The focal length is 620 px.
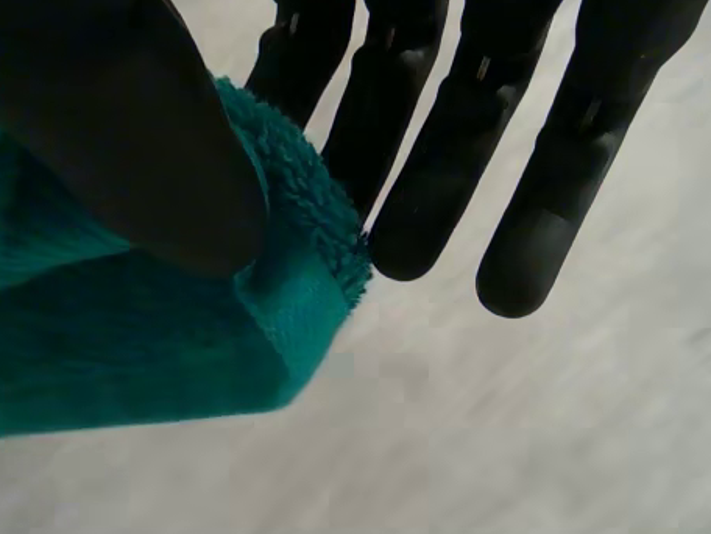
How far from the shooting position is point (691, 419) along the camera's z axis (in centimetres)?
61.2

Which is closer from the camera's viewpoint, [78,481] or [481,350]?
[78,481]

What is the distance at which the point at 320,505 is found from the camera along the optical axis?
518mm

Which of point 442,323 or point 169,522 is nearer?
point 169,522

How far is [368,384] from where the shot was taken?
0.562m

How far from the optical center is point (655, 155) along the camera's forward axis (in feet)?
2.347

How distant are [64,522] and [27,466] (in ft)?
0.183

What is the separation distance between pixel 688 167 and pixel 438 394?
0.405m

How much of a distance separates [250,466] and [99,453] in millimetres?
127

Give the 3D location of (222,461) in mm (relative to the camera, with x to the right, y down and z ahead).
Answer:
(-114, 167, 514)

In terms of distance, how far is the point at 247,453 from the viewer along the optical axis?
520 mm

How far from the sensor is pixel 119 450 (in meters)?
0.501

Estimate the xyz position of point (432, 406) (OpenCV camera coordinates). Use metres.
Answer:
(0.071, 0.129, 0.567)

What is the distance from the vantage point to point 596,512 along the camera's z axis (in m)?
0.561

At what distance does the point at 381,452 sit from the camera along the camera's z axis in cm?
54.3

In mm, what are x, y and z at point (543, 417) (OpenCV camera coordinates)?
(177, 143, 584)

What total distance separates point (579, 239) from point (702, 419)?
214 millimetres

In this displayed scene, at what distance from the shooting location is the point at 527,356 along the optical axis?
0.602 meters

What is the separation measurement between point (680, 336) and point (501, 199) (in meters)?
0.231

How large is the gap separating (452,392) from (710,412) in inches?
10.51
